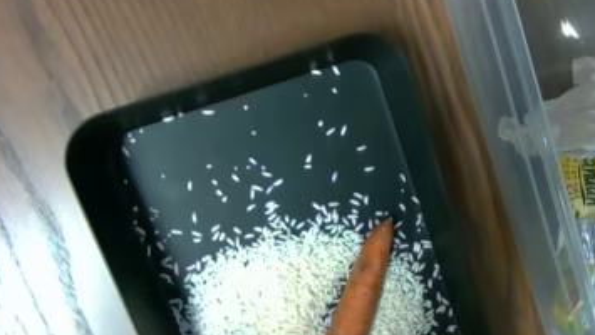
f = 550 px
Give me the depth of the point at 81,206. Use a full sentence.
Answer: The z-distance from the camera to the point at 81,206 is 311 millimeters.
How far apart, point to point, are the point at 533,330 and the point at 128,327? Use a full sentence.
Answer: The 3D distance between the point at 533,330 and the point at 128,327 comes to 269 millimeters.
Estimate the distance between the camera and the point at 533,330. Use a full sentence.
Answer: The range from the camera to the point at 533,330 is 358 millimeters.
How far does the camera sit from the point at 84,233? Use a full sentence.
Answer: Seen from the camera, the point at 84,233 lies at a depth of 340 millimeters.
